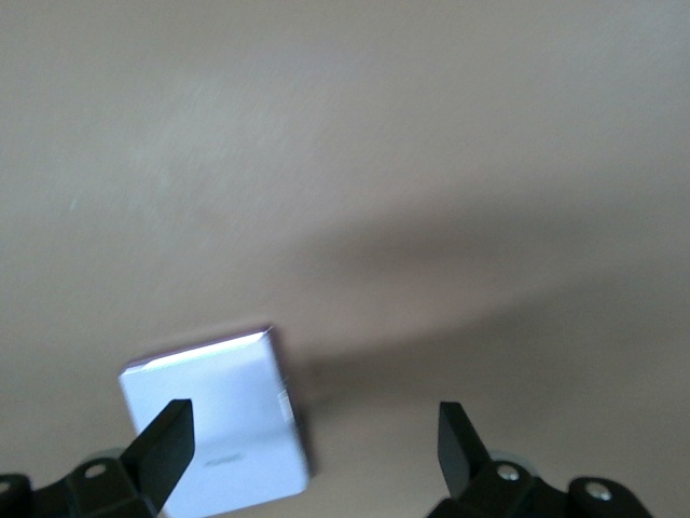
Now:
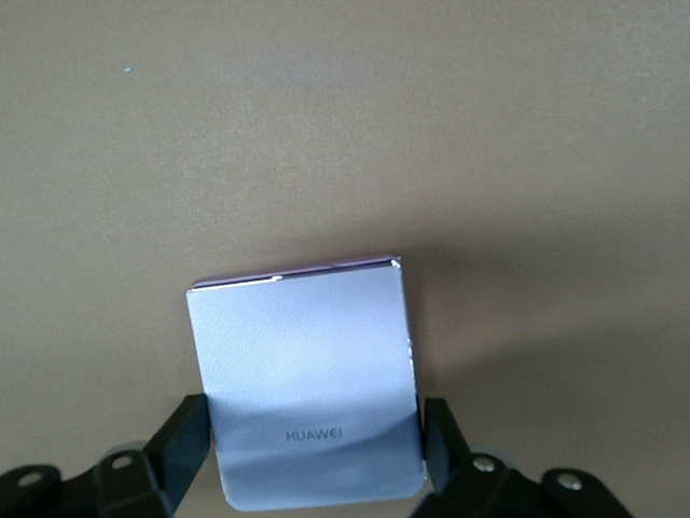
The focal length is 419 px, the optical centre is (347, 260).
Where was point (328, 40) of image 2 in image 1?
[216, 181]
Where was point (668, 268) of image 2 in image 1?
[471, 331]
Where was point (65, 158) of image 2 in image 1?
[31, 271]
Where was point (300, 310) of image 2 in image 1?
[204, 378]
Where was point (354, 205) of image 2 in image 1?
[244, 297]
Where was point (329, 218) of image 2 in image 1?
[227, 306]
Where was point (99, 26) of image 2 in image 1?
[50, 177]
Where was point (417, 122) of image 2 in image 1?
[284, 237]
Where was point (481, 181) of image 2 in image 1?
[333, 276]
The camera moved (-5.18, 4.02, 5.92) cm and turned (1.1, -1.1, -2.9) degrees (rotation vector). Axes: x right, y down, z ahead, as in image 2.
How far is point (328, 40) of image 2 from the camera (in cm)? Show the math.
Match in image 1: (216, 181)
Lens distortion: small
With the camera's turn undone = (216, 181) rotated by (-1.1, 1.1, 2.9) degrees = (229, 183)
Parallax in y = 183 - 40 = 143 px
Pixels from centre = 183 - 260 = -77 px
Depth = (focal length × move down - pixels from centre × move ahead) / parallax = (419 × 4.02 - (-77) × 5.92) / 143 = (1684.38 - (-455.84)) / 143 = 2140.22 / 143 = 15.0 cm
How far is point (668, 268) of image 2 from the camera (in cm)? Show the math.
Match in image 1: (471, 331)
Lens distortion: small
With the camera's turn undone = (471, 331) rotated by (-1.1, 1.1, 2.9) degrees = (476, 346)
Parallax in x = 476 - 668 = -192 px
Pixels from centre = 476 - 347 = 129 px
Depth = (focal length × move right - pixels from centre × move ahead) / parallax = (419 × (-5.18) - 129 × 5.92) / (-192) = (-2170.42 - 763.68) / (-192) = -2934.1 / (-192) = 15.3 cm
